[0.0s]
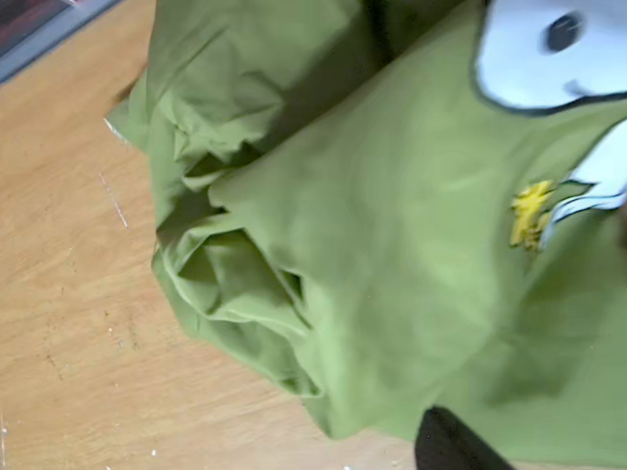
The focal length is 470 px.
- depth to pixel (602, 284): 25.0 cm
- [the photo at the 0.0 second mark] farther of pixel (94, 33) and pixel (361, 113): pixel (94, 33)
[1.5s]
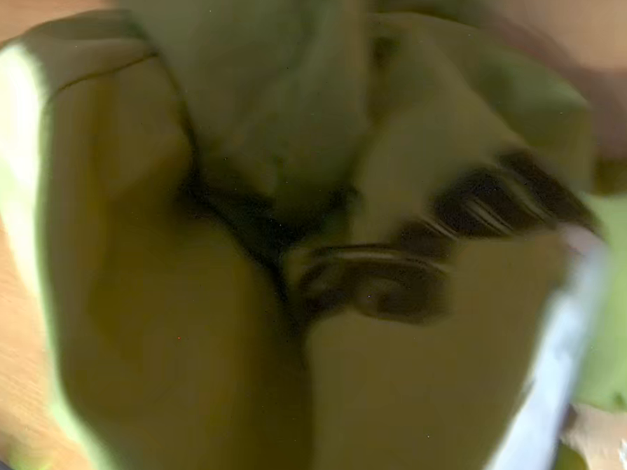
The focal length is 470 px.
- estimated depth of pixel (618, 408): 29.2 cm
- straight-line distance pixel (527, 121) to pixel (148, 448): 23.6 cm
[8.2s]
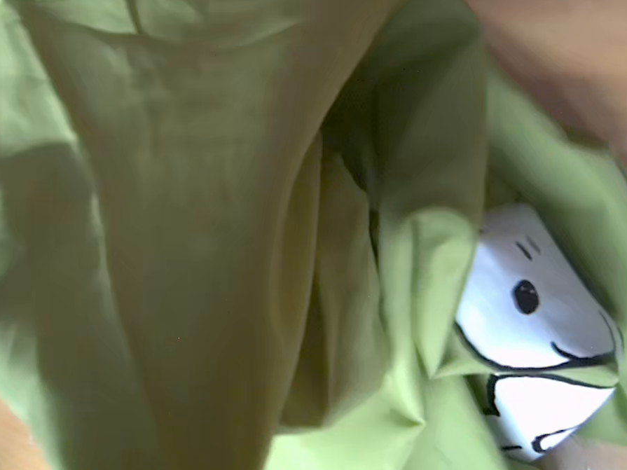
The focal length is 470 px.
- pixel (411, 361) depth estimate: 23.8 cm
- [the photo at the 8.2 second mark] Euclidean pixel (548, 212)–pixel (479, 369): 8.1 cm
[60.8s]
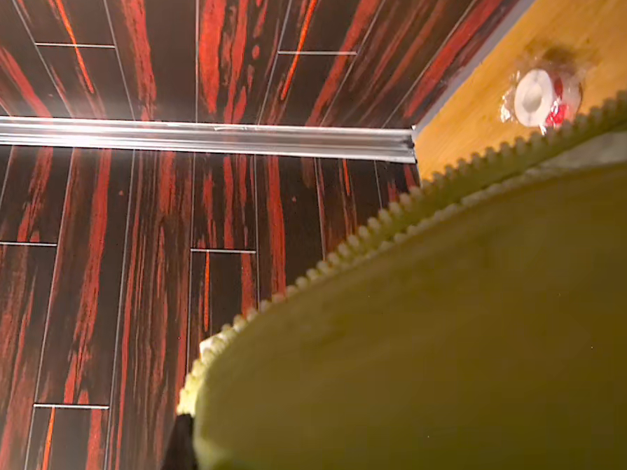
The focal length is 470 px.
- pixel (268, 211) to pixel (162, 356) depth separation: 11.1 cm
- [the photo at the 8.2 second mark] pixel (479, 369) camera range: 24.7 cm
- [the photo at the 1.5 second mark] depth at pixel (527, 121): 26.4 cm
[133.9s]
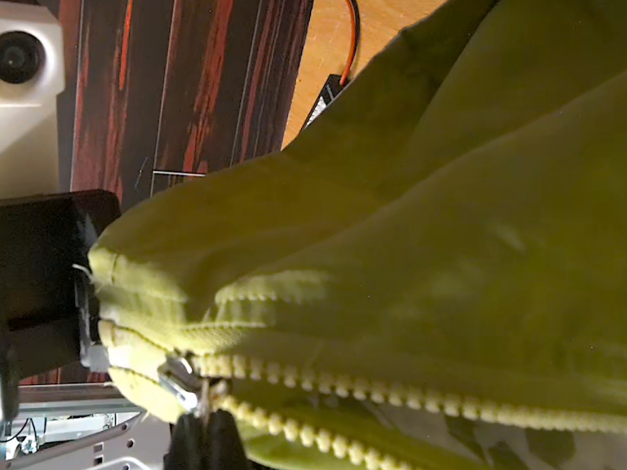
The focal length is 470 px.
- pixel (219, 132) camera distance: 65.1 cm
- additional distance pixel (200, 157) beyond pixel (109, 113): 8.8 cm
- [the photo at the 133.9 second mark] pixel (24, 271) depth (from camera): 16.2 cm
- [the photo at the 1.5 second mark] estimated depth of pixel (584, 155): 26.8 cm
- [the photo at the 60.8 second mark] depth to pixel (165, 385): 71.4 cm
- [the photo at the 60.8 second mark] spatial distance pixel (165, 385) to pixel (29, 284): 26.6 cm
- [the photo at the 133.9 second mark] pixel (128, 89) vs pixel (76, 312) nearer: pixel (76, 312)
